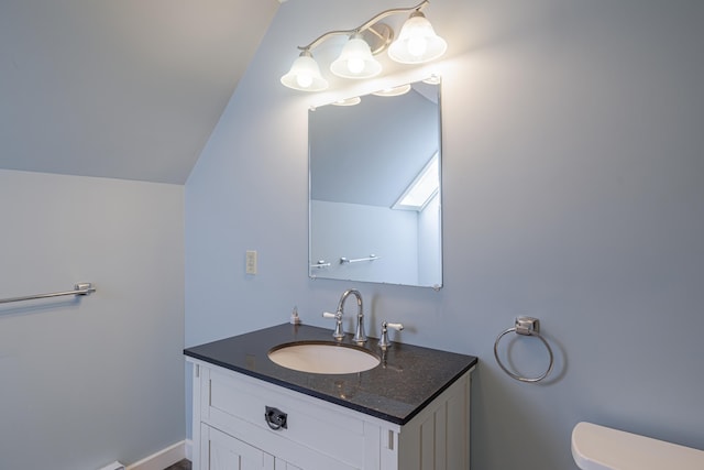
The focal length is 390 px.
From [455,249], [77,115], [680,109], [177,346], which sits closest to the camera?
[680,109]

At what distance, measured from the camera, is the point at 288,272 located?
1769 mm

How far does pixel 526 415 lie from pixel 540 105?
3.12ft

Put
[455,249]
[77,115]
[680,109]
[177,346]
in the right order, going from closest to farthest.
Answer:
1. [680,109]
2. [455,249]
3. [77,115]
4. [177,346]

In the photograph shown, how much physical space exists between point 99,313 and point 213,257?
59 centimetres

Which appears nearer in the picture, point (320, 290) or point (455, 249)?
point (455, 249)

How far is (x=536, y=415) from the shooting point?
1.18 meters

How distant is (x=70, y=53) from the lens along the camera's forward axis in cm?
144

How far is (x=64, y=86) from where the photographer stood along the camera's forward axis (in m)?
1.51

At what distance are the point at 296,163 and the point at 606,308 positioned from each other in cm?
128

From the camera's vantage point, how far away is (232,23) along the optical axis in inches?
67.3

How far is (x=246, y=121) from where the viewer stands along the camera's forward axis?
6.32ft

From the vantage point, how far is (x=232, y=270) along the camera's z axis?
1.99m

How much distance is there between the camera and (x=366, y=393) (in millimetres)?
1012

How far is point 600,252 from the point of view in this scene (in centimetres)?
109

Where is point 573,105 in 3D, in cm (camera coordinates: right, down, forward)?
(64, -37, 112)

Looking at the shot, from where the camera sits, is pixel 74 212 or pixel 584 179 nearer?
pixel 584 179

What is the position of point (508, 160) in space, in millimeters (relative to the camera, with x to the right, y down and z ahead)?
(496, -237, 1227)

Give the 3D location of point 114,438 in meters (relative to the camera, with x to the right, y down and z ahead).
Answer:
(-1.19, 1.02, 1.95)

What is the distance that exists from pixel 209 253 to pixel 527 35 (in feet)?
5.75

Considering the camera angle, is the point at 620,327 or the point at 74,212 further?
the point at 74,212

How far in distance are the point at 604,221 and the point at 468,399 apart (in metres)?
0.69

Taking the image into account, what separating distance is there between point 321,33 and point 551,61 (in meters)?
0.93
